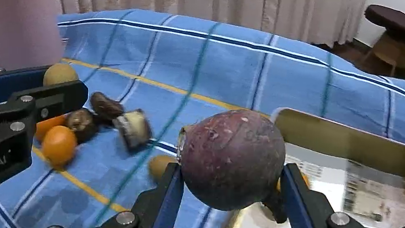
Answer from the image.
<question>Measured side to side, is the much larger purple fruit at (233, 157) larger than 7 cm? Answer yes or no.</question>
<answer>no</answer>
<question>Give me the depth of the much larger purple fruit at (233, 157). Use centimetres.</question>
<answer>9.6 cm</answer>
